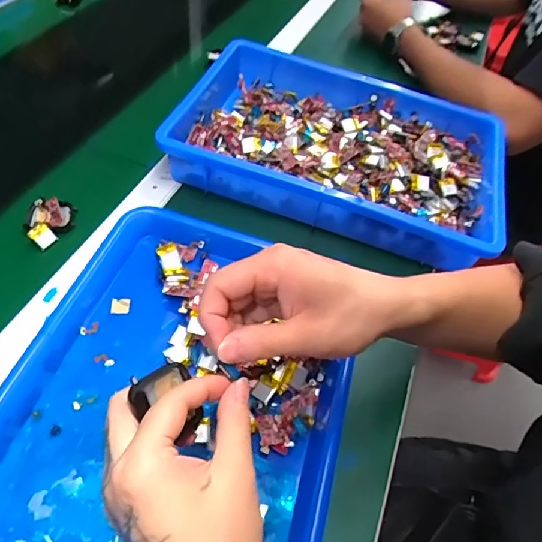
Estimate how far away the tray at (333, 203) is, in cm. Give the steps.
Edge pixels: (161, 123), (506, 234)
Actual size ≈ 44.4 cm
Size in pixels = √((506 − 161)² + (234 − 123)²) = 362 px
Focal length ≈ 460 px
Distance = focal length × actual size / size in pixels = 460 × 44.4 / 362 = 56.4 cm
